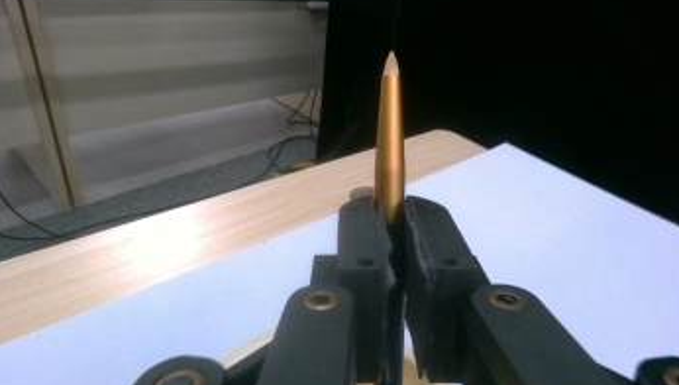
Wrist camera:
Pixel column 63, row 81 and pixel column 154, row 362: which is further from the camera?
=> Pixel column 63, row 81
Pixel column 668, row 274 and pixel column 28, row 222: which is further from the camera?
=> Pixel column 28, row 222
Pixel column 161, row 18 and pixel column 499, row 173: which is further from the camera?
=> Pixel column 161, row 18
